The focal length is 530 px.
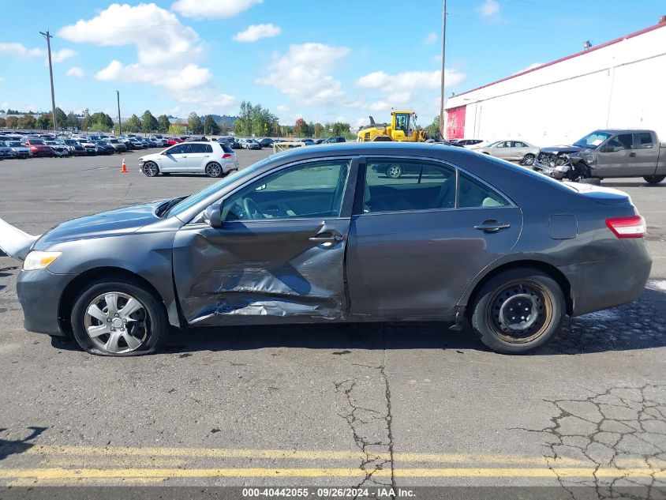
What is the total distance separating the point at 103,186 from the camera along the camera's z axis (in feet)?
62.4

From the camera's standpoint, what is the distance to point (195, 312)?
4245mm

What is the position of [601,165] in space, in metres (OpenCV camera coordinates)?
(9.28, -2.92, 18.44)

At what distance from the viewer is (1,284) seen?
650 cm

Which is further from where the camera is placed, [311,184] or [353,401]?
[311,184]

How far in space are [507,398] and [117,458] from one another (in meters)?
2.52

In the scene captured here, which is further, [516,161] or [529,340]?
[516,161]

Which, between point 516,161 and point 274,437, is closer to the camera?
point 274,437

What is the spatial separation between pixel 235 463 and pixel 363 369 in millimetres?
1416

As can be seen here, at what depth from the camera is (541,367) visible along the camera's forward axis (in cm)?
418

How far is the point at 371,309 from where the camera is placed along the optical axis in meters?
4.26

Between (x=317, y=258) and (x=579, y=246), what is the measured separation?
6.87 feet

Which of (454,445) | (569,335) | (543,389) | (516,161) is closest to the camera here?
(454,445)

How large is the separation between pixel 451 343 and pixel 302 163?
2.02 metres

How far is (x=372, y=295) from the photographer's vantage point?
13.9 feet

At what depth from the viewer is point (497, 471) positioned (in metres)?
2.91

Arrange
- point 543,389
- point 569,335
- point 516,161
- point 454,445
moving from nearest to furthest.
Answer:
point 454,445
point 543,389
point 569,335
point 516,161

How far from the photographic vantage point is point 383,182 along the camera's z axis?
442cm

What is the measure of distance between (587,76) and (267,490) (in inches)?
1460

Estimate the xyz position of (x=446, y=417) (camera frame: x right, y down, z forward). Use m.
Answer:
(0.73, 1.08, 3.45)

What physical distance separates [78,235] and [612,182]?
2179 cm

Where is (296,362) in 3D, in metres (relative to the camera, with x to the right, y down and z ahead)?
(-0.29, 0.90, 4.26)

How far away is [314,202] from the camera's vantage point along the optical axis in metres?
4.54
